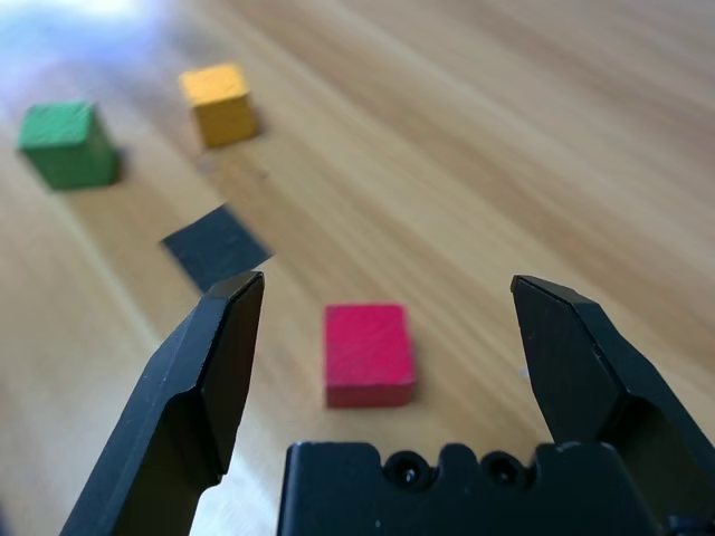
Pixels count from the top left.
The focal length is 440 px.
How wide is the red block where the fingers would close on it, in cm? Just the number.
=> 4.1
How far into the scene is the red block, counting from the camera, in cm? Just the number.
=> 19.9
